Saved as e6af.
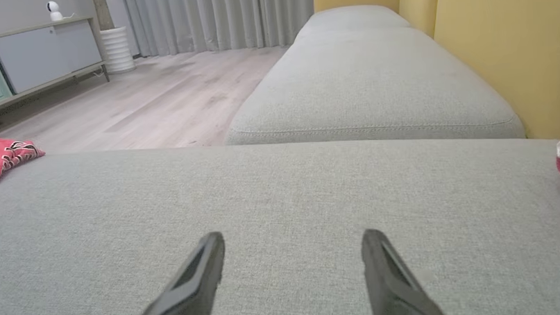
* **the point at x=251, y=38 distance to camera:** 386cm
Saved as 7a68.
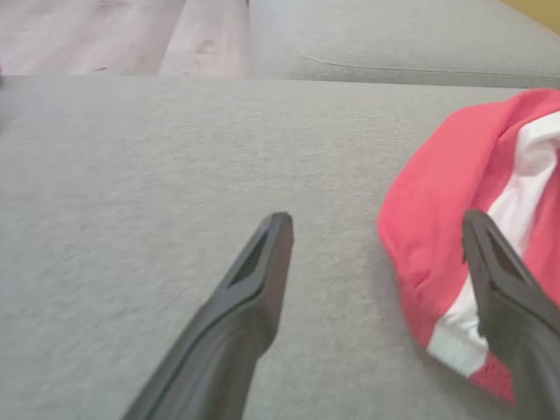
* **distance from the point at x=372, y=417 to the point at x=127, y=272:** 12cm
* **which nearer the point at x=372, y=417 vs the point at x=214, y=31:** The point at x=372, y=417
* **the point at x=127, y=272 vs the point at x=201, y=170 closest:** The point at x=127, y=272
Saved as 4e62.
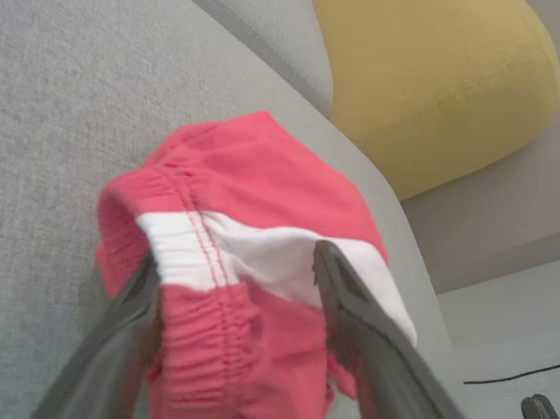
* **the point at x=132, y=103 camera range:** 19cm
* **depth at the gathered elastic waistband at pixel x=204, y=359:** 9cm
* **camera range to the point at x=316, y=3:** 88cm
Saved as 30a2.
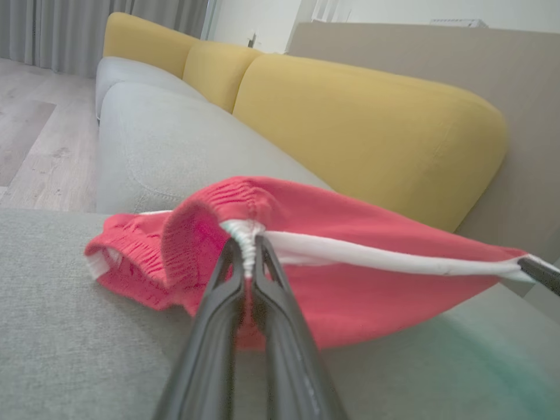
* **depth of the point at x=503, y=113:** 83cm
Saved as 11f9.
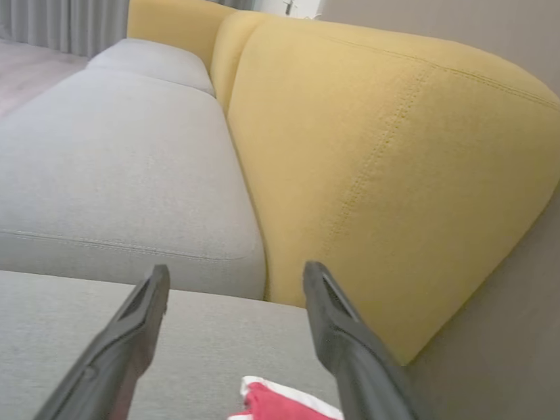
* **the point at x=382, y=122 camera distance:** 42cm
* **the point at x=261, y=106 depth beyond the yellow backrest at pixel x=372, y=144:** 45cm
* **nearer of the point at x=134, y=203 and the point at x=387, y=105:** The point at x=387, y=105
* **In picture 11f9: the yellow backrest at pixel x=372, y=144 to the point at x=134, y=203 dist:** 35cm
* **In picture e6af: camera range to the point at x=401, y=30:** 136cm
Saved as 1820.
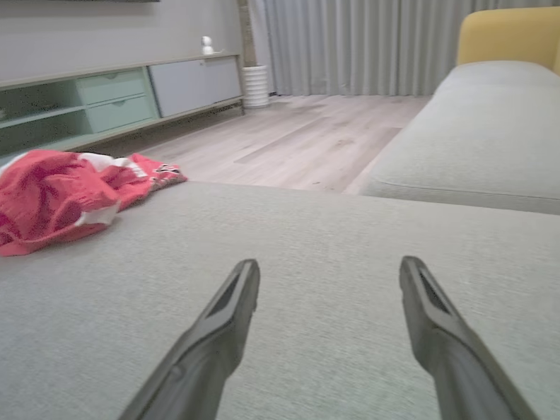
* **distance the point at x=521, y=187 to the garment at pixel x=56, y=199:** 62cm
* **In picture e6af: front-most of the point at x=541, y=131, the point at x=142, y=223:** The point at x=142, y=223
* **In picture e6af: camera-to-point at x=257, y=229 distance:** 29cm
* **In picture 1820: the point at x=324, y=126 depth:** 258cm
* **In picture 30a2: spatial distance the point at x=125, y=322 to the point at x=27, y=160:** 125cm
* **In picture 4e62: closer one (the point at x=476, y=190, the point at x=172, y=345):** The point at x=172, y=345
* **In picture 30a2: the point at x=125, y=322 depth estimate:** 17cm
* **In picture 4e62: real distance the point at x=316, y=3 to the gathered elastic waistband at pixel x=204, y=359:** 95cm
